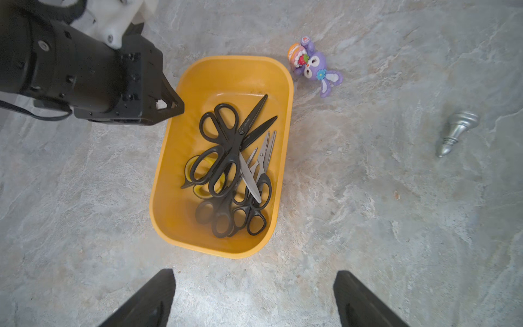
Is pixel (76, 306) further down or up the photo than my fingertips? down
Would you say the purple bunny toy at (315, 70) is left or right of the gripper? right
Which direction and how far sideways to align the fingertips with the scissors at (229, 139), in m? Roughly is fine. 0.04 meters to the left
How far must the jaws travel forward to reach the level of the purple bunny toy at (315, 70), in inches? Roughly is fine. about 10 inches
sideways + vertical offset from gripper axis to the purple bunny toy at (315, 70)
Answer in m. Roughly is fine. 0.09 meters to the right and 0.09 meters up
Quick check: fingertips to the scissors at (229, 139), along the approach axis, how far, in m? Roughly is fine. about 0.23 meters
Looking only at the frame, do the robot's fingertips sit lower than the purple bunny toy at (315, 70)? yes
